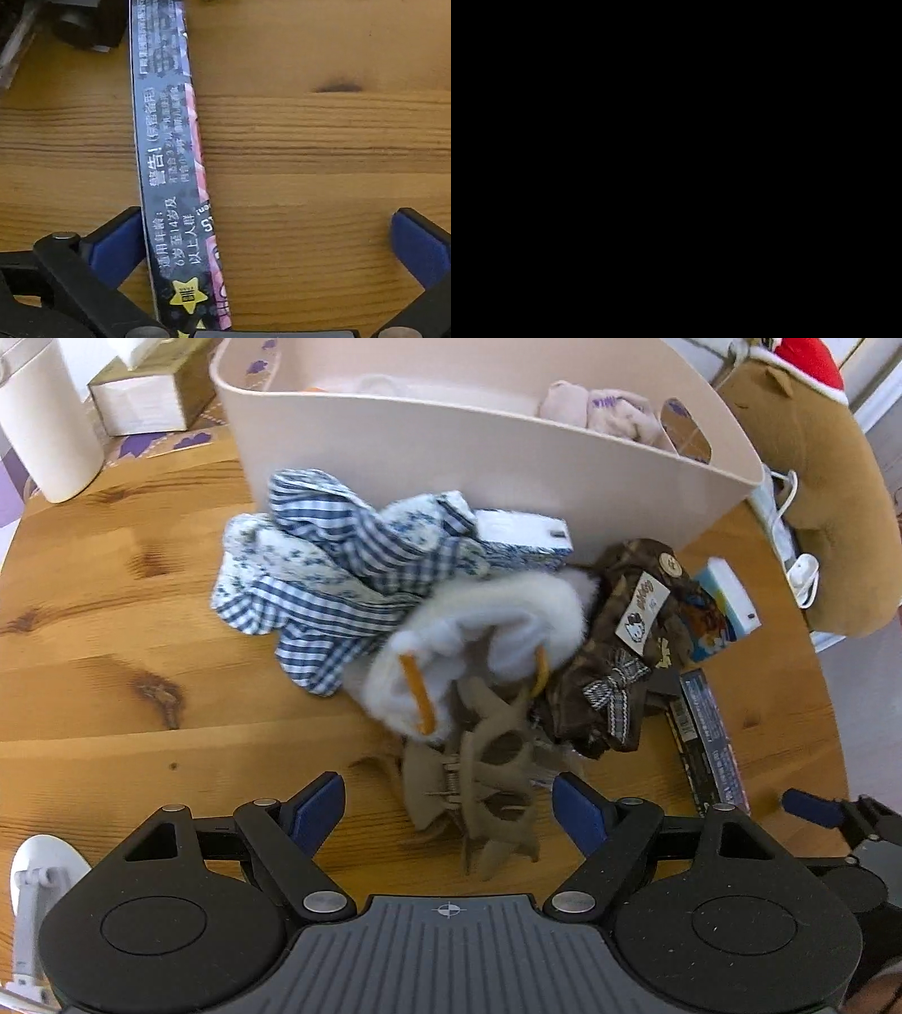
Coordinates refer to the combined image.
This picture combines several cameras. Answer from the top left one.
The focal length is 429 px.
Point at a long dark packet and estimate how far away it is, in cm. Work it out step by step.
Position in the image: (177, 125)
Edges: (137, 170), (202, 160)
Span in the image = √((202 - 137)² + (170 - 160)²) = 66 px
Real span ≈ 2.3 cm
Distance from the camera = focal length · real span / span in the image = 429 · 2.3 / 66 = 14.9 cm
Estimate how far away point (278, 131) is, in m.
0.184
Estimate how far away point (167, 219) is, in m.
0.125
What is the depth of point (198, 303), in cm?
11.5
